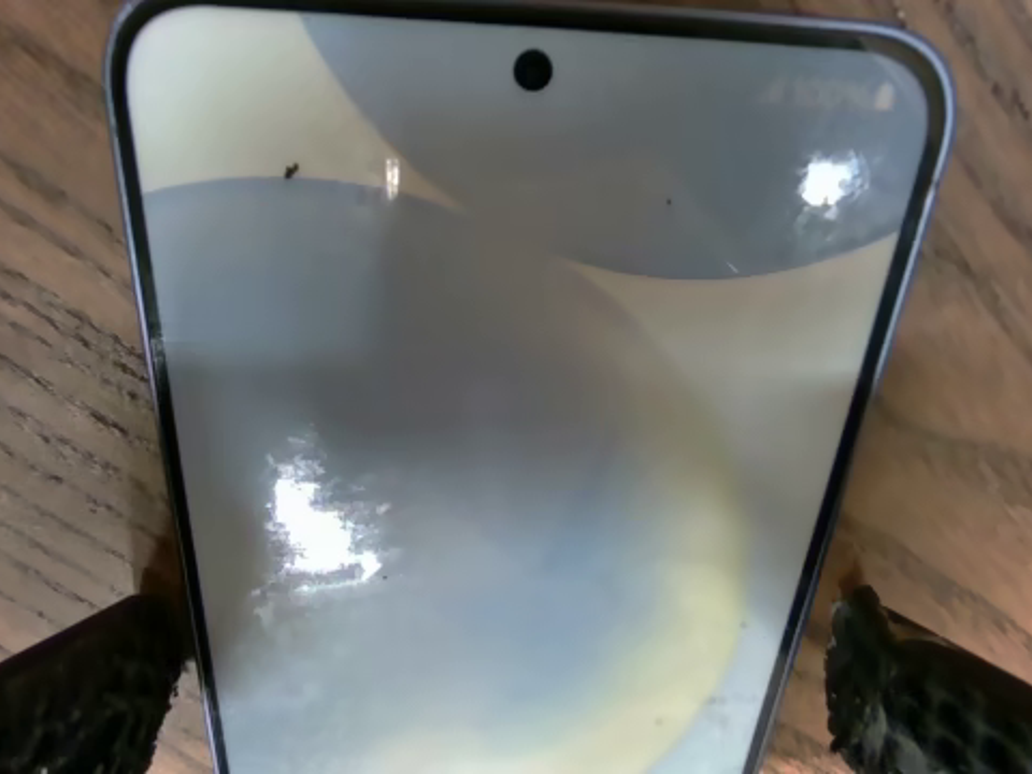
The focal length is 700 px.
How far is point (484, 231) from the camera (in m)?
0.066
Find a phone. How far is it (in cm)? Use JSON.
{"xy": [510, 388], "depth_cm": 7.3}
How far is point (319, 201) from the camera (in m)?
0.064
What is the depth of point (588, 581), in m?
0.084
